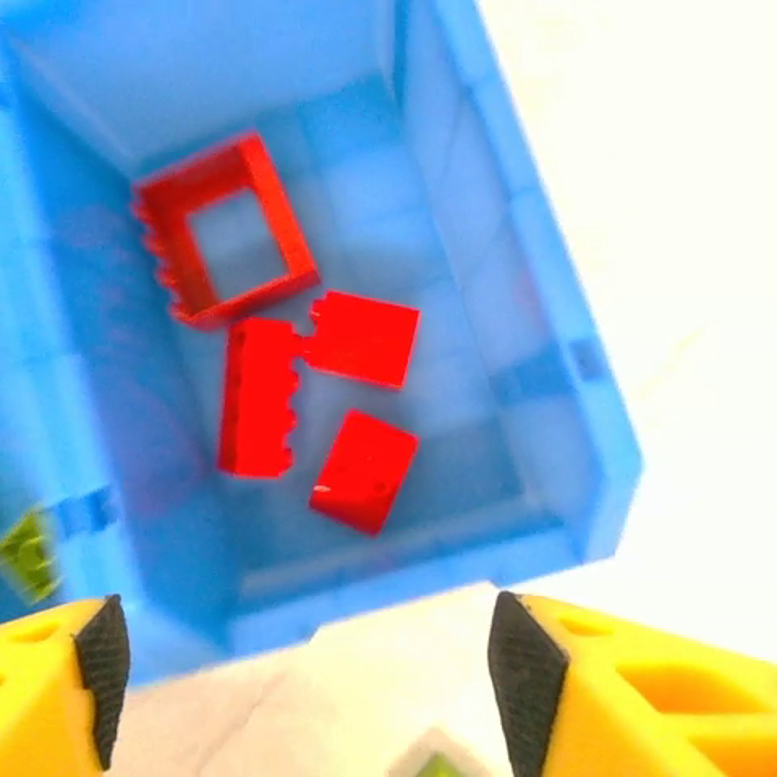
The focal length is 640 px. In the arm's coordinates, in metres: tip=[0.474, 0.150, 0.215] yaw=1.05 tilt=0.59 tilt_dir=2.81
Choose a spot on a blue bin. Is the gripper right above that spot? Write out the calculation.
Blue bin: at (549, 405)
Spot straight below the gripper: (359, 524)
Gap right in the image: about 0.063 m
Gap up in the image: about 0.042 m
Image right, in the arm's axes = (cos(yaw), sin(yaw)) = (cos(1.05), sin(1.05)) = (0.498, 0.867)
Image up, in the arm's axes = (-sin(yaw), cos(yaw)) = (-0.867, 0.498)
Move = gap right * image right + gap up * image up = 0.063 * (0.498, 0.867) + 0.042 * (-0.867, 0.498) = (-0.005, 0.076) m
New position = tip + move = (0.474, 0.150) + (-0.005, 0.076) = (0.469, 0.226) m
Distance to move = sqrt((-0.005)^2 + 0.076^2) = 0.076 m
Lined up (within 0.02 m)? 0.076 >= 0.02, so no
